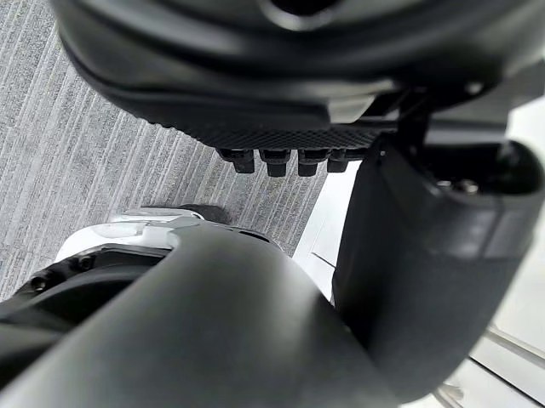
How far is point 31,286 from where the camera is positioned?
0.148m

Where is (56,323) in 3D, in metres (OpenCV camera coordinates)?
(-0.089, 0.042, 0.098)

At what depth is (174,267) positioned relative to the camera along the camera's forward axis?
8.3 cm

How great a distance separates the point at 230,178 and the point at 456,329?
575 millimetres

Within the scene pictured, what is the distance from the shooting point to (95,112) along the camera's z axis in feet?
1.670

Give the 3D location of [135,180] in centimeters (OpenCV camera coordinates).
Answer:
(-32.0, -7.7, 54.5)

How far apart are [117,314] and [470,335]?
0.081 m

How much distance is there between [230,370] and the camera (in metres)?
0.053

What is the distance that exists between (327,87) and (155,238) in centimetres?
20.2

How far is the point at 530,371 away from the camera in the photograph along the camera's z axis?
0.553 ft

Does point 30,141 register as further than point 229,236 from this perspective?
Yes

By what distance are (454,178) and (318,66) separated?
0.116 ft

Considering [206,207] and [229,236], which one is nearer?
[229,236]

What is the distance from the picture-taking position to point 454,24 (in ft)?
0.123

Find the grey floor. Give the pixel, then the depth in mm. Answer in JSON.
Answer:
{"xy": [86, 171], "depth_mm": 520}

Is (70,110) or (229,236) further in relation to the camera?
(70,110)

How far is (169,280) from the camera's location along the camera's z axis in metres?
0.076

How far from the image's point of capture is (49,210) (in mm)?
515
